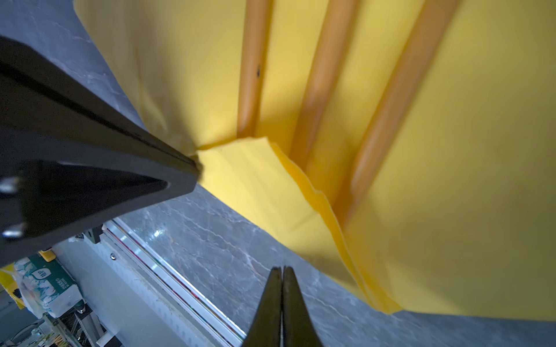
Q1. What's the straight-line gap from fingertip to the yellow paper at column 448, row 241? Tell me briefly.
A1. That's about 70 millimeters.

